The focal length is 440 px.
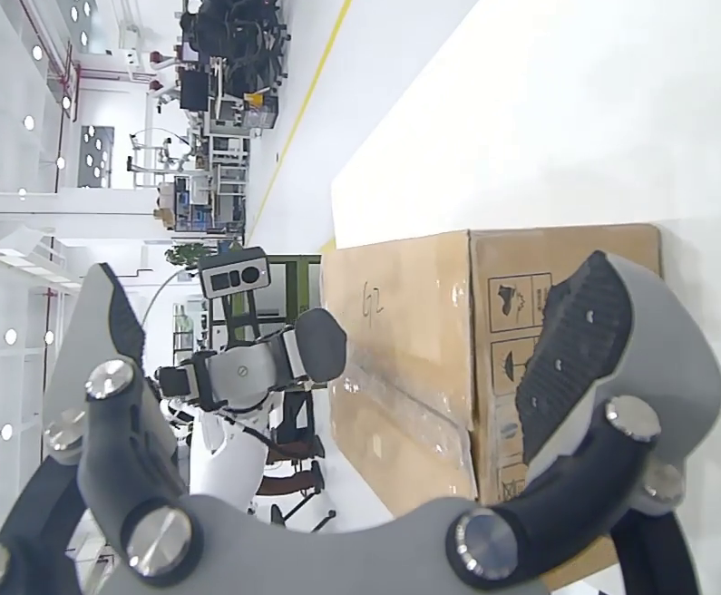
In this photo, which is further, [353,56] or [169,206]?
[169,206]

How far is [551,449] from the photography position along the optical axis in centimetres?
7.9

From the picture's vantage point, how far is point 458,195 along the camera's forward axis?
545 mm

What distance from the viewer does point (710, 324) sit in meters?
0.286

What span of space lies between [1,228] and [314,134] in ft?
18.283

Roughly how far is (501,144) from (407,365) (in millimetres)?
273

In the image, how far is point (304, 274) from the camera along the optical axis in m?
2.076

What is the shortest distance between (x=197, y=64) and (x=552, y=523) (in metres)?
5.839

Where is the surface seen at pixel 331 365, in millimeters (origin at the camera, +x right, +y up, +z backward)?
(-26, -56, -360)

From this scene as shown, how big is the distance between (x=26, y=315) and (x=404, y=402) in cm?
894.0

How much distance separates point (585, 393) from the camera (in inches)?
3.13

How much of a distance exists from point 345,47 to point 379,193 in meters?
2.622

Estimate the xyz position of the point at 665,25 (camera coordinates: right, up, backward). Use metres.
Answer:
(0.216, 0.189, -0.277)

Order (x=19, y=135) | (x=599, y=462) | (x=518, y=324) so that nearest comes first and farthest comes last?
(x=599, y=462), (x=518, y=324), (x=19, y=135)

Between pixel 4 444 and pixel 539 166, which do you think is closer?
pixel 539 166

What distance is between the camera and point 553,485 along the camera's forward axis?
0.068 meters

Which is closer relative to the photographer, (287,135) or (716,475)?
(716,475)

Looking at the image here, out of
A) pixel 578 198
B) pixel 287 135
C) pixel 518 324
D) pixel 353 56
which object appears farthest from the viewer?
pixel 287 135

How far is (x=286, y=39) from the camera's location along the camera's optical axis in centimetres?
448.4

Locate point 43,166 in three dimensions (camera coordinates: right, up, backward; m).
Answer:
(-5.224, 2.108, -6.532)

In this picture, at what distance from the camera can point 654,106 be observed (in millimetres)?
297

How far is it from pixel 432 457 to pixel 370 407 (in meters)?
0.119

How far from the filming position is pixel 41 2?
545.6 centimetres
